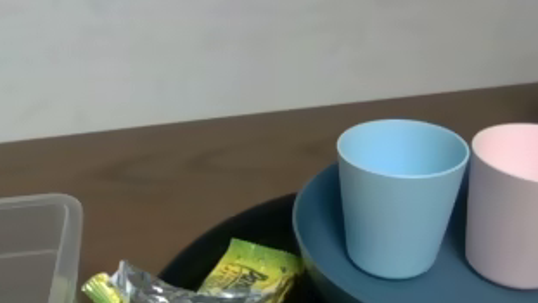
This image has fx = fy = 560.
Should I advise someone starting from the yellow wrapper to search to the right in the image for the light-blue cup?
Yes

If the yellow wrapper rolls and bumps the light-blue cup, does the light-blue cup get pushed left or right as the camera sees it?
Right

If your eyes travel up the frame, which of the yellow wrapper or the light-blue cup is the final one they meet?
The light-blue cup

Treating the picture as a map oriented with south at the top, which is further south: the light-blue cup or the yellow wrapper?
The light-blue cup

